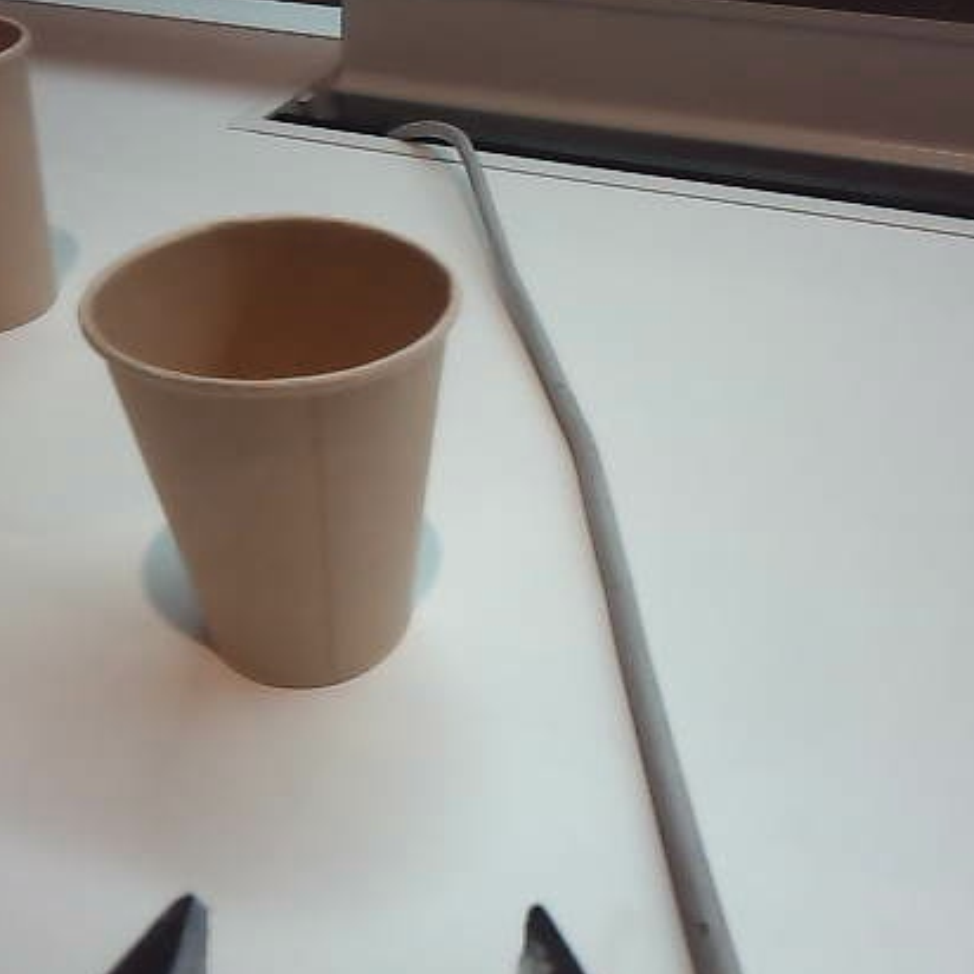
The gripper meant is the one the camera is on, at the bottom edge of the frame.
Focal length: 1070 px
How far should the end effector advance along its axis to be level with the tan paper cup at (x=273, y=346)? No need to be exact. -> 18 cm.
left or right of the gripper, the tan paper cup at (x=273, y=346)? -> Left.
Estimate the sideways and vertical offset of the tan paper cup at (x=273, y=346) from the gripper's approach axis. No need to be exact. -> 4 cm to the left, 2 cm down.
